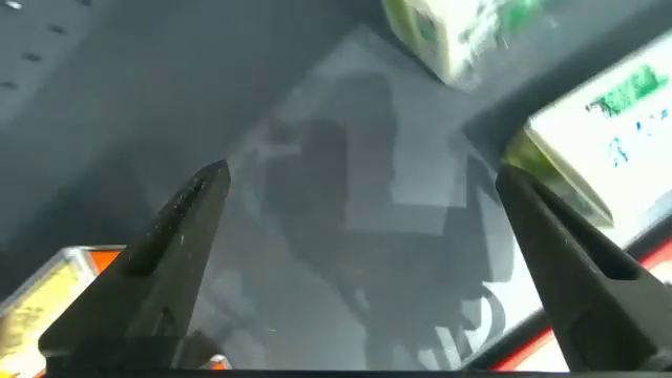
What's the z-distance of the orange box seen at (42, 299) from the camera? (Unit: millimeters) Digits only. 152
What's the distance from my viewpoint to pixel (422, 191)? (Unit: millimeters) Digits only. 160
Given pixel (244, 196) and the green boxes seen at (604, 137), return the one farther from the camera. pixel (244, 196)
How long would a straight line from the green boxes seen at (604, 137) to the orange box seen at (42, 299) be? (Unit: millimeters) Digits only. 232
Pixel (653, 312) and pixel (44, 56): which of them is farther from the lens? pixel (44, 56)
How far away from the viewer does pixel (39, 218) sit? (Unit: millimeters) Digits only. 219
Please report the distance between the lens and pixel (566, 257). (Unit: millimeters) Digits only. 85
